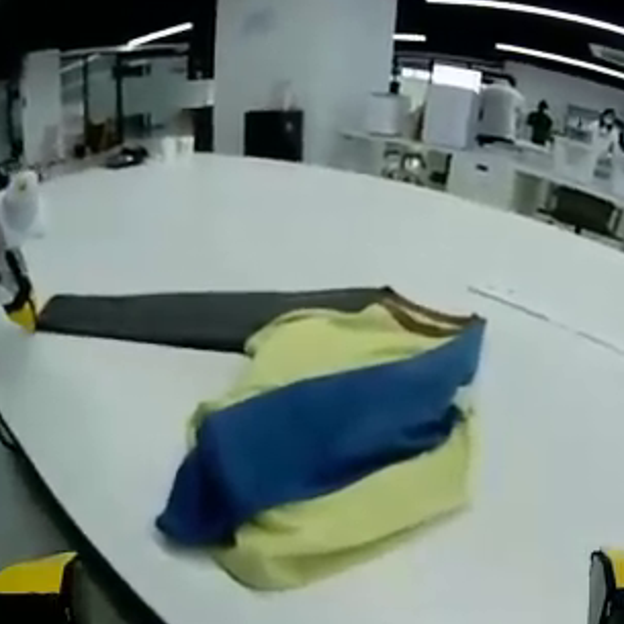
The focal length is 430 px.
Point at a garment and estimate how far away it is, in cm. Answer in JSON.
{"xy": [338, 442], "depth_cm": 32.8}
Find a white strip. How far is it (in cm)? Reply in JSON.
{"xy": [584, 64], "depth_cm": 430.7}
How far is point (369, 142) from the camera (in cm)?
310.9
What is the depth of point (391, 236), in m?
0.778
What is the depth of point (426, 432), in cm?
34.8
